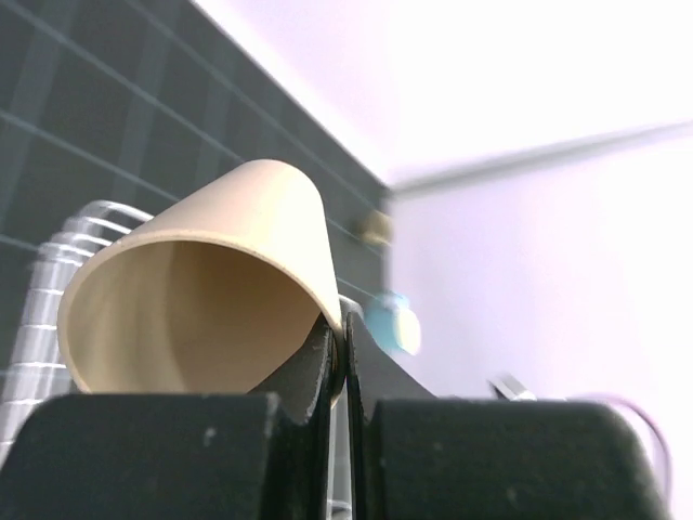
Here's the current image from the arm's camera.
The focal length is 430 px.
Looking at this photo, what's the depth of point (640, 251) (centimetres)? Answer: Point (640, 251) sits about 83.2 centimetres away.
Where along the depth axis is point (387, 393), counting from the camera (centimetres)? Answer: Point (387, 393) sits about 7.7 centimetres away.
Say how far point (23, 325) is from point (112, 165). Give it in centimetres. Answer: About 18.4 centimetres apart.
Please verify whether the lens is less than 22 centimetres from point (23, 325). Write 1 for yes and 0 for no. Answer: 0
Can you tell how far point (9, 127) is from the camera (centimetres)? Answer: 36.8 centimetres, roughly.
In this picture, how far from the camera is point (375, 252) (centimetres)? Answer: 99.4 centimetres, roughly.
